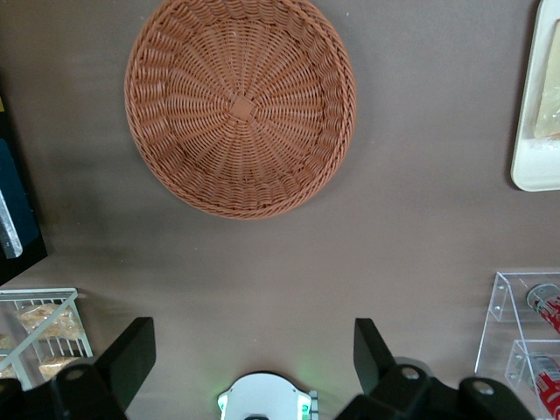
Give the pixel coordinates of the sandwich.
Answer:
(549, 106)

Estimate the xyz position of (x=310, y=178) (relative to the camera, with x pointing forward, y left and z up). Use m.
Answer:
(0.461, -0.038, 0.048)

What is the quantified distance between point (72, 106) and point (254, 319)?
448mm

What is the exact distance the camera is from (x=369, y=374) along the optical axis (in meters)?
0.121

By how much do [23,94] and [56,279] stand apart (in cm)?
31.6

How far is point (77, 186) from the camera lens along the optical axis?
0.533 metres

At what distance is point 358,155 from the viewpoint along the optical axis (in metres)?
0.491

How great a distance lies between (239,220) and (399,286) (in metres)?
0.291

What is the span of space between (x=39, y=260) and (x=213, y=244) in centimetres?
27.6

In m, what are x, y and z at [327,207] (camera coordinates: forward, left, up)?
(0.525, -0.070, 0.010)

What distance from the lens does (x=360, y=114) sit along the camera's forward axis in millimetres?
469

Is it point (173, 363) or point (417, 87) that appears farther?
point (173, 363)

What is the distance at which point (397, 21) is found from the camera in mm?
424

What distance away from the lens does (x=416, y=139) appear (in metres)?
0.479

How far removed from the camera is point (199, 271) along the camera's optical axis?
58.3cm

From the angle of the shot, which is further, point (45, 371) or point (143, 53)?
point (45, 371)

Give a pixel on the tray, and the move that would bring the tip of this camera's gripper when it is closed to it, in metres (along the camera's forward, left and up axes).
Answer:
[528, 165], offset (0.316, -0.363, 0.122)

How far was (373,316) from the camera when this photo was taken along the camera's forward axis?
60.0 centimetres
